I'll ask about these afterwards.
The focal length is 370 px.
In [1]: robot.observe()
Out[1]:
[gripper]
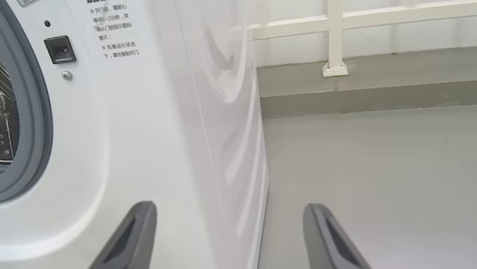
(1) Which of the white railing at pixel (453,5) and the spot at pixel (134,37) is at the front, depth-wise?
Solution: The spot at pixel (134,37)
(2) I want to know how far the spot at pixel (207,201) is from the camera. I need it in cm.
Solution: ~36.9 cm
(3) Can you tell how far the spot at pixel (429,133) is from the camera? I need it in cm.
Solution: ~90.7 cm
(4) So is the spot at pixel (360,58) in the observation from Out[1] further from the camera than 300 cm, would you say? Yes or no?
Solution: No
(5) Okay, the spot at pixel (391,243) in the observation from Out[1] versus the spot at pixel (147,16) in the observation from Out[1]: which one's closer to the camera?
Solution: The spot at pixel (147,16) in the observation from Out[1]
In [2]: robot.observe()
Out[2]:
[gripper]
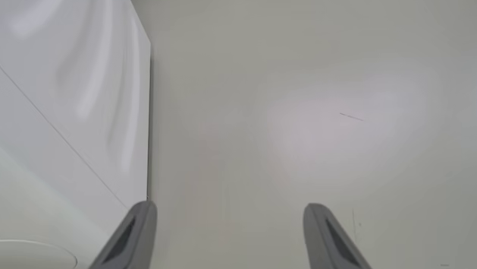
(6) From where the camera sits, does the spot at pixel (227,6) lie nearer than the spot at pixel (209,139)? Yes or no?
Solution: No
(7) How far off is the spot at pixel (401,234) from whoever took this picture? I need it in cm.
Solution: ~36.7 cm
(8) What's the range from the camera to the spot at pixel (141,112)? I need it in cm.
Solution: ~52.1 cm
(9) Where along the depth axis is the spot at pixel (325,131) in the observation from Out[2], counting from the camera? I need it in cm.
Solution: ~47.1 cm
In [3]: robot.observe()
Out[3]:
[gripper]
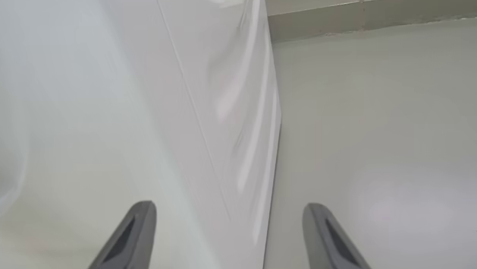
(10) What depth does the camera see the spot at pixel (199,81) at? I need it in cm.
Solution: ~28.2 cm
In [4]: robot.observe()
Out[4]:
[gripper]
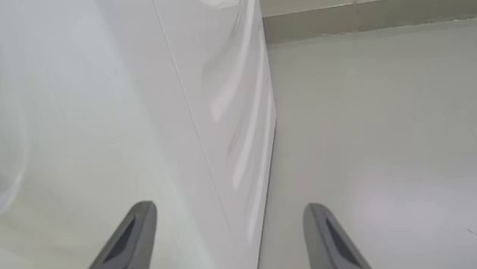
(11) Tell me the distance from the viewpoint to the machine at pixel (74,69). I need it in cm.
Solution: ~19.6 cm
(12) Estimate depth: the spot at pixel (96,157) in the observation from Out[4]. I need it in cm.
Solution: ~24.1 cm
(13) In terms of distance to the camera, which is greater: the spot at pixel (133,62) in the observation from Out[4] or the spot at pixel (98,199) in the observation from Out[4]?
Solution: The spot at pixel (98,199) in the observation from Out[4]
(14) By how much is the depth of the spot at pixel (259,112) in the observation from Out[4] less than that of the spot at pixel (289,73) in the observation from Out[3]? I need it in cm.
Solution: 28.4 cm
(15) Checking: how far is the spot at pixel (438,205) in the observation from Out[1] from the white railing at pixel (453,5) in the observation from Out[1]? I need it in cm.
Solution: ~57.7 cm
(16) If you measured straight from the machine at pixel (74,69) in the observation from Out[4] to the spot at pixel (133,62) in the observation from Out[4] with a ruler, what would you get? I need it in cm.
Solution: ~3.1 cm
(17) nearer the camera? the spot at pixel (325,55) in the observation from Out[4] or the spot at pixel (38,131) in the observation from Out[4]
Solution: The spot at pixel (38,131) in the observation from Out[4]
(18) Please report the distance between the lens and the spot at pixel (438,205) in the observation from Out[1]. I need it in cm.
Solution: ~70.7 cm
